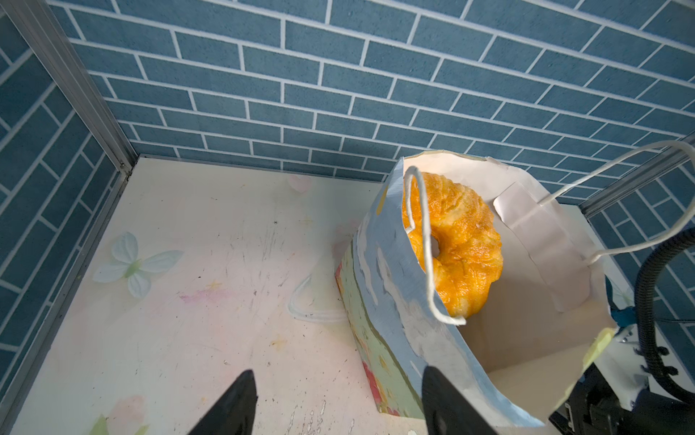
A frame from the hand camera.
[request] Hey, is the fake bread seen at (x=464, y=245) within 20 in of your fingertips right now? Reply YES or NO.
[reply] YES
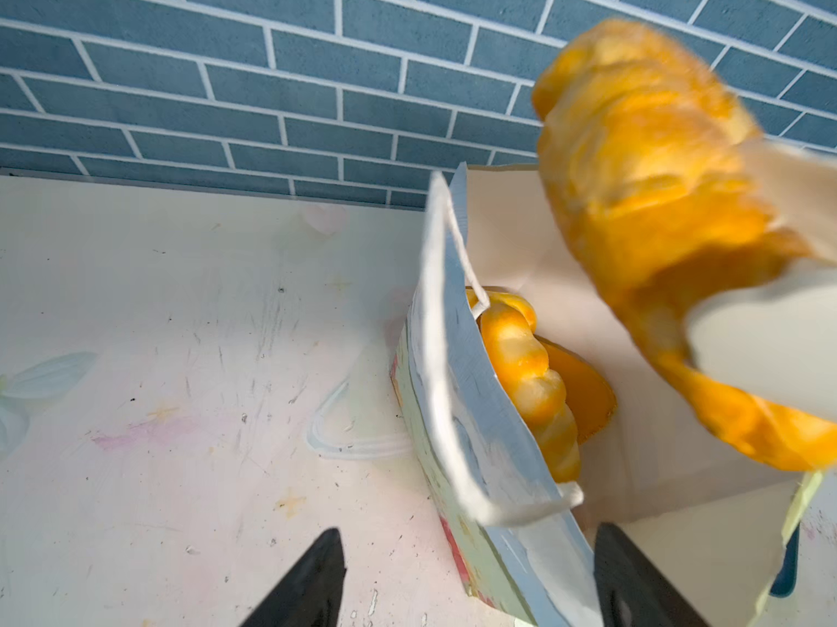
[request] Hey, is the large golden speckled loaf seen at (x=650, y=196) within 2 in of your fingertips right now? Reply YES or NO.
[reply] NO
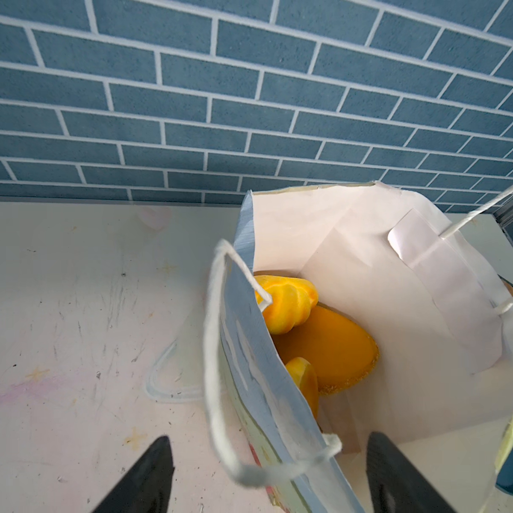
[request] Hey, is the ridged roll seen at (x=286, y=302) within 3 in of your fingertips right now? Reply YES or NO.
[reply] NO
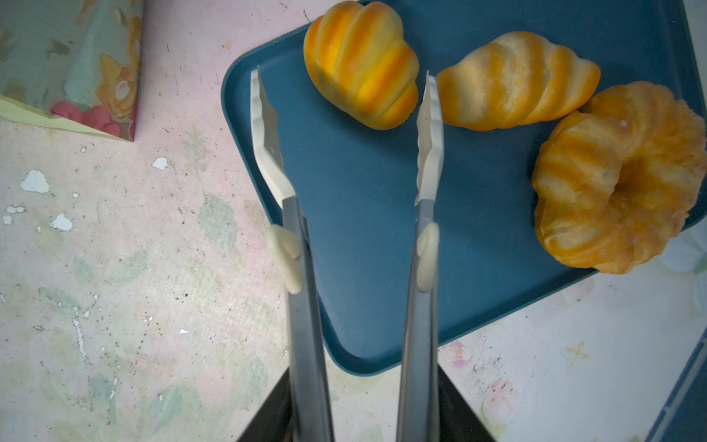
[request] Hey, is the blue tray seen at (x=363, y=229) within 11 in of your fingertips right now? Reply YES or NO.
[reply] YES
